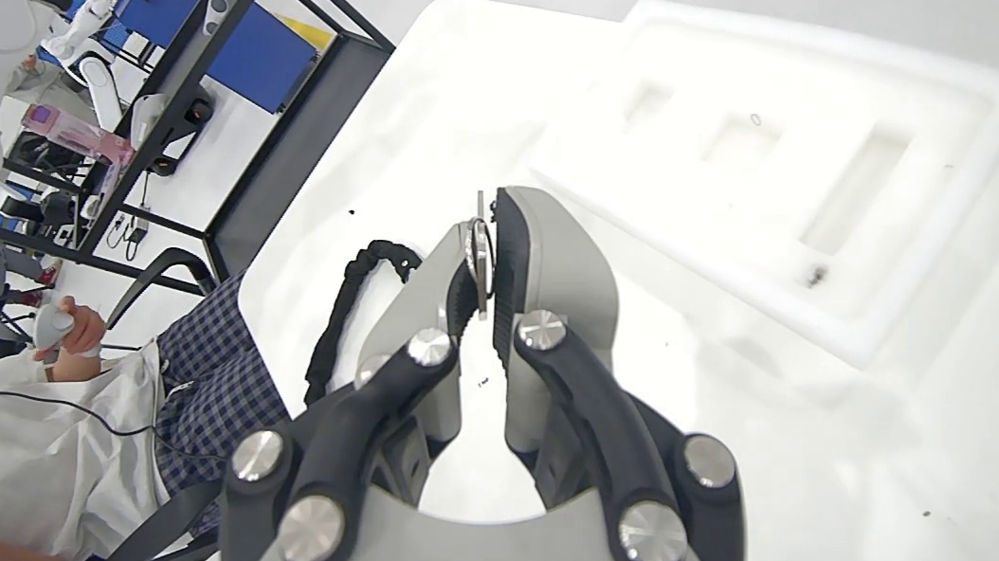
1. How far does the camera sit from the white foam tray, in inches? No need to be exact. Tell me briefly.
Estimated at 12 in.
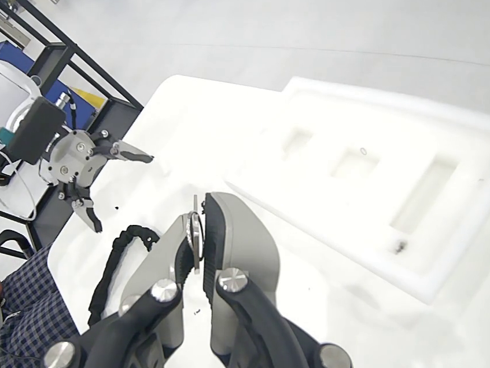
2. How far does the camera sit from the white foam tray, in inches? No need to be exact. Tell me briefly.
Estimated at 12 in.
